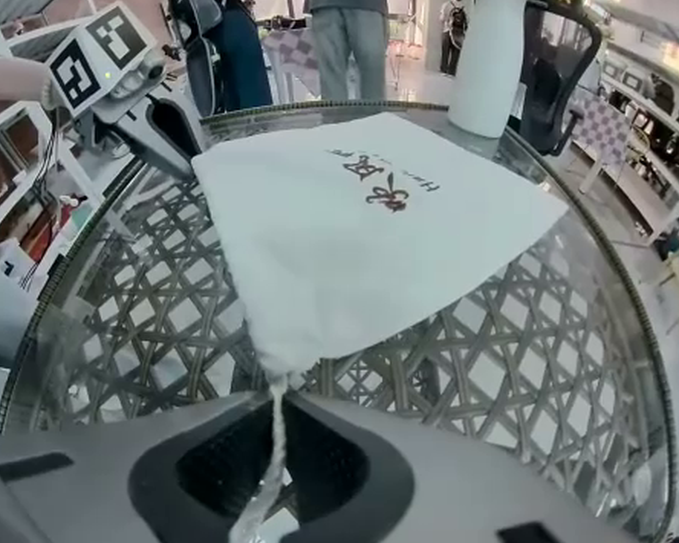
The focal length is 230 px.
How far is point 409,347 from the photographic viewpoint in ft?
0.49

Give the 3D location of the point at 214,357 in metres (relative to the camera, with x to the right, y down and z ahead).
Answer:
(-0.081, 0.058, 0.132)

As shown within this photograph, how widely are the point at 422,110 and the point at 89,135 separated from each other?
47.9 centimetres

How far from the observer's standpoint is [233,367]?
130 millimetres

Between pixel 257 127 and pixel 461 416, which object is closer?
pixel 461 416

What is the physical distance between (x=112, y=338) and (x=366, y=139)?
0.33 metres

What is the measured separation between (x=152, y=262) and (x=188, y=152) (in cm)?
13.9

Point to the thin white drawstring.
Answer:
(274,445)

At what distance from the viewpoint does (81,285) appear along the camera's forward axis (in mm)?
141

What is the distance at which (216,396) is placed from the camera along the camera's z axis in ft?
0.39

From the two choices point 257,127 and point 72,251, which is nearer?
point 72,251

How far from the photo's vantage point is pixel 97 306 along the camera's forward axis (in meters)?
0.13

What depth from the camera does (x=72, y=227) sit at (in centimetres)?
78.3

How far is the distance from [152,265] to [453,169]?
314 millimetres

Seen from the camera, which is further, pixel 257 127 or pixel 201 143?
pixel 257 127

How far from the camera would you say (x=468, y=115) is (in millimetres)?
303

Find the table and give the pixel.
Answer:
(295, 48)

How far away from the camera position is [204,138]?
8.66 inches

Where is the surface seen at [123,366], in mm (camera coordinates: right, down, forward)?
(-155, 72, 114)
